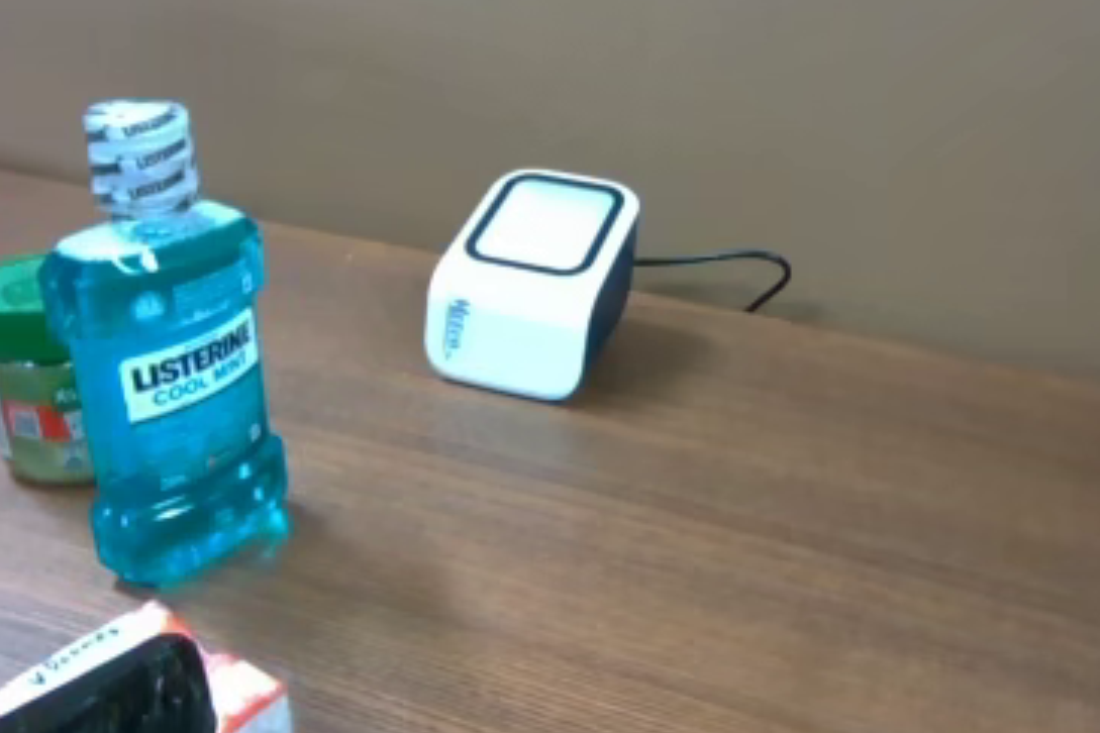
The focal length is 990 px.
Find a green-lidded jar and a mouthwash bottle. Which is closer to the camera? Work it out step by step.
Green-lidded jar: at (22, 358), depth ~ 38.5 cm
Mouthwash bottle: at (153, 280), depth ~ 32.4 cm
Compare the depths: 32.4 < 38.5
Closer to the camera: mouthwash bottle
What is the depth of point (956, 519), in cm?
45.9
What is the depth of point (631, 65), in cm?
63.0
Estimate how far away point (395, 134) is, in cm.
69.3
